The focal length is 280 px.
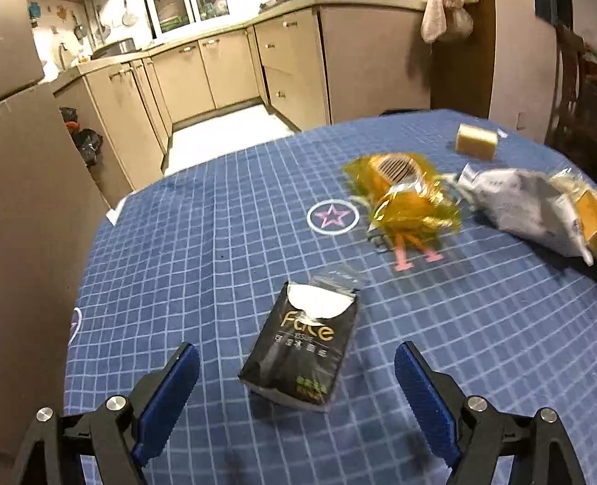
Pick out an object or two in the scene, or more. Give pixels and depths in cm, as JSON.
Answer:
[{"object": "crumpled yellow wrapper", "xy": [409, 193], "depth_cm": 17.8}, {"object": "white plastic bag", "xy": [524, 202], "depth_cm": 16.9}, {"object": "black tissue pack", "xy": [301, 343], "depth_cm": 13.3}, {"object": "blue checked tablecloth", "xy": [215, 239], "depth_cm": 22.8}]

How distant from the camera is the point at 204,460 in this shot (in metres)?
0.108

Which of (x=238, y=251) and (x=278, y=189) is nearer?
(x=238, y=251)

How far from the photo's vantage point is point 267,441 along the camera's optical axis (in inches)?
4.52

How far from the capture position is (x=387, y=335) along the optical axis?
0.492 ft

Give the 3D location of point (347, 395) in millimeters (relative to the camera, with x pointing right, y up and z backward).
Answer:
(25, -78, -128)

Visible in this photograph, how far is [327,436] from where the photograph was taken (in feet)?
0.374

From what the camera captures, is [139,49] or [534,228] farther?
[139,49]

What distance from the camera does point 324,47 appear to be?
2.719 ft

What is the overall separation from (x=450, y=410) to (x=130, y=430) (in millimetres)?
95

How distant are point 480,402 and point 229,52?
8.091 feet

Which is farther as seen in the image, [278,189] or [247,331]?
[278,189]

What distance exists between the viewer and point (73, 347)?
0.165m

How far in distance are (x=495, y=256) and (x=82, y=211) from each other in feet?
2.094

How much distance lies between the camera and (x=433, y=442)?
0.215ft

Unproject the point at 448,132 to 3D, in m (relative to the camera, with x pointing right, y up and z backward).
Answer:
(0.210, 0.159, -0.338)

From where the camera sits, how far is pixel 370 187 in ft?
0.704

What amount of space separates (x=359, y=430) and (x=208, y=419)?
0.081 m
